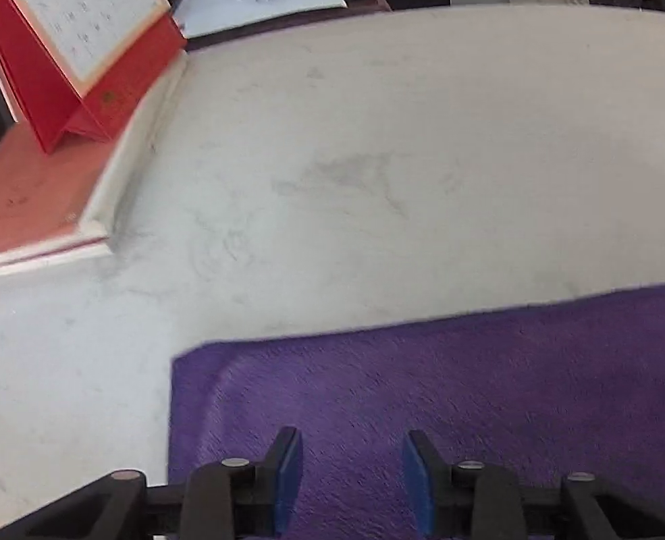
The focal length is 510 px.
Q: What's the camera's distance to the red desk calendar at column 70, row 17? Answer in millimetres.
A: 300 millimetres
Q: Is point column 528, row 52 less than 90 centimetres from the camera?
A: yes
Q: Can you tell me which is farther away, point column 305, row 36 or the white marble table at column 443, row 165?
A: point column 305, row 36
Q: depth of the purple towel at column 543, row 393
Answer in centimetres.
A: 19.1 centimetres
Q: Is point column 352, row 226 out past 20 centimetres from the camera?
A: yes
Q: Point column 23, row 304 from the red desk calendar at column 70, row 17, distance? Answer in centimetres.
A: 21.0 centimetres
